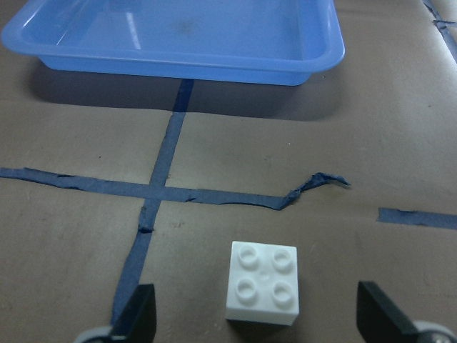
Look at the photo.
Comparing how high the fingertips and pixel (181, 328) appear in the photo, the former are higher.
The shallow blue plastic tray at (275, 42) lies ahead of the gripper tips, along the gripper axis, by 16 cm.
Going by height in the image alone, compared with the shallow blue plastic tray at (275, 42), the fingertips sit lower.
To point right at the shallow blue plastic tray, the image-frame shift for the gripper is up.
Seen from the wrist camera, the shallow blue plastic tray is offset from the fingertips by 3 cm right.
